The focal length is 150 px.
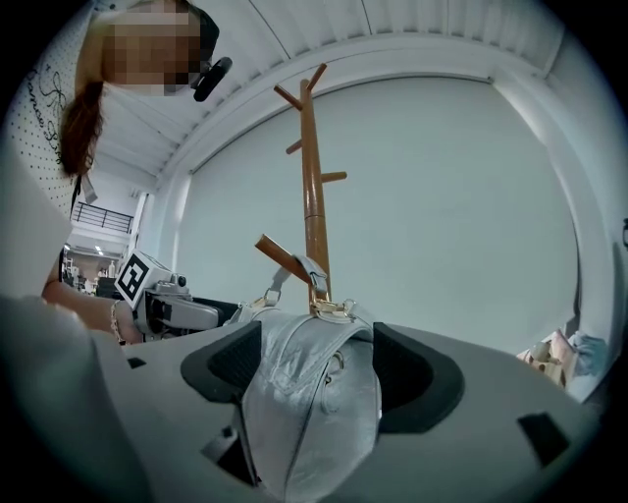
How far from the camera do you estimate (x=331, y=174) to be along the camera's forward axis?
0.268 metres

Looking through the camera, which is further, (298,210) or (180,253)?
(180,253)

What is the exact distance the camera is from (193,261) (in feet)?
3.832

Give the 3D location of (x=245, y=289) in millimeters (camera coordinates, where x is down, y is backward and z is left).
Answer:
(247, -857, 426)

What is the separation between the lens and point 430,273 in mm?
509

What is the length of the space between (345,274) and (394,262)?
21.6cm

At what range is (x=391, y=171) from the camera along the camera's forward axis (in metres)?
0.631

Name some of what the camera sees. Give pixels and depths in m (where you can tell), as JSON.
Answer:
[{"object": "peg", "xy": [283, 258], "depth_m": 0.165}, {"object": "bag", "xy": [314, 404]}, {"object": "handle", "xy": [314, 268]}]

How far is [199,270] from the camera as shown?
1105mm

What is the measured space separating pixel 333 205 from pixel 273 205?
0.378m

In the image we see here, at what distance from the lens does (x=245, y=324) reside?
7.9cm

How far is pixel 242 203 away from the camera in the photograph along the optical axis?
38.97 inches

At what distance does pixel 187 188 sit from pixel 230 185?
1106mm

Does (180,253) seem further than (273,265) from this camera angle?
Yes

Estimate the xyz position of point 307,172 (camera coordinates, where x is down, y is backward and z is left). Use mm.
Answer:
(-132, -236, 11)

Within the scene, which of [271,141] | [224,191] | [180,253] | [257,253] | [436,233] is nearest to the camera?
[436,233]

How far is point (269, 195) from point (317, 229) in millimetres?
813

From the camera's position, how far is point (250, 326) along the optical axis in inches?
3.04
